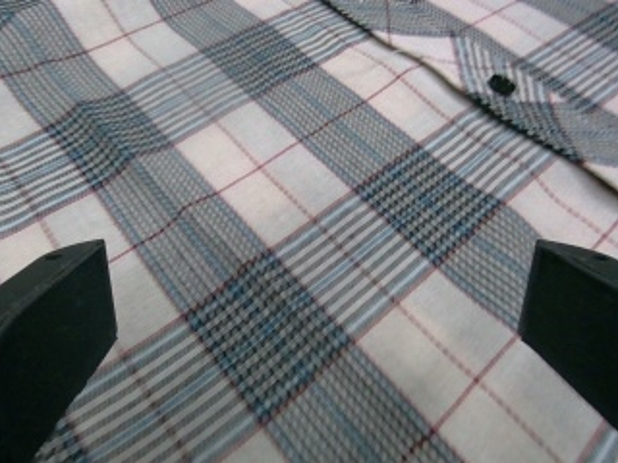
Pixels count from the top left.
Input: Could you work out the distance between pixel column 423, row 408 and pixel column 520, row 163? (Unit: millimetres) A rough figure will do.
Output: Pixel column 423, row 408 and pixel column 520, row 163 sit about 95 mm from each other.
Input: Could you work out the distance between pixel column 209, row 400 and pixel column 282, row 417? (Unit: millimetres) A rough figure will do.
Output: Pixel column 209, row 400 and pixel column 282, row 417 sit about 20 mm from each other.
Input: Could you work out the distance between pixel column 288, row 321 and pixel column 252, row 323? (Unit: millimetres) A rough figure will do.
Output: Pixel column 288, row 321 and pixel column 252, row 323 sit about 11 mm from each other.
Input: Give the depth of pixel column 288, row 321 relative to the camera. (Unit: millimetres) A rough figure will do.
Output: The depth of pixel column 288, row 321 is 122 mm.
